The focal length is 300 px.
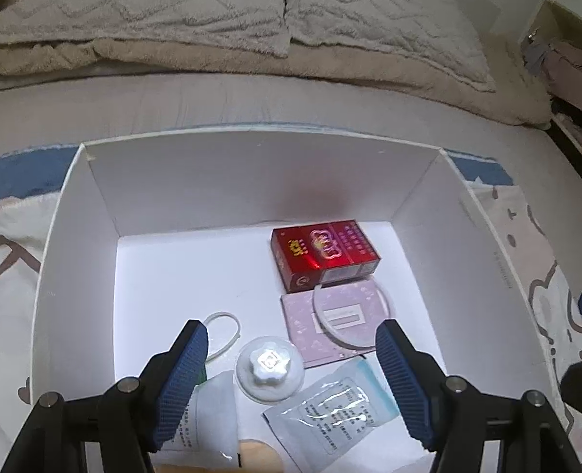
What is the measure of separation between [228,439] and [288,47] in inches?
24.50

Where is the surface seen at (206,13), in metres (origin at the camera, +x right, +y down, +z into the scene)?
(-0.159, -0.429, 0.434)

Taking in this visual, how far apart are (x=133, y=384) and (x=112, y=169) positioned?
0.549ft

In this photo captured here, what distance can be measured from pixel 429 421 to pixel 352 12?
2.356 feet

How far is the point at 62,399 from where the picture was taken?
0.060 m

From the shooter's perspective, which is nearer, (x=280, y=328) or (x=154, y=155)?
(x=154, y=155)

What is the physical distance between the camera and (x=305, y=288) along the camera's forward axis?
255 mm

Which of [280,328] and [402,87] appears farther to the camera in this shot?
[402,87]

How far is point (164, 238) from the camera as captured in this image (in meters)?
0.261

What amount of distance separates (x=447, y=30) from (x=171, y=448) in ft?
3.344

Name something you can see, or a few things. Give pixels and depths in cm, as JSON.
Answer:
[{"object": "red pack", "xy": [324, 254], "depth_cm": 25.7}, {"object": "white box", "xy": [75, 256], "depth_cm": 15.3}, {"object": "white bottle", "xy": [269, 365], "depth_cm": 18.7}, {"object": "bed", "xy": [244, 102], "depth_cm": 45.2}]

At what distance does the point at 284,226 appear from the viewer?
0.969 ft

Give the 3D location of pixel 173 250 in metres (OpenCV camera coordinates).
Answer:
(-0.107, 0.013, 0.257)

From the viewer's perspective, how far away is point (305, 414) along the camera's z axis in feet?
0.645

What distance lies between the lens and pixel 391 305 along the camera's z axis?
0.889 feet

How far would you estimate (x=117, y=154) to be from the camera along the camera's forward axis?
17.5 cm

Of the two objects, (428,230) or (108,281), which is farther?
(428,230)

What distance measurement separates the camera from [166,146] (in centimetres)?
18.5
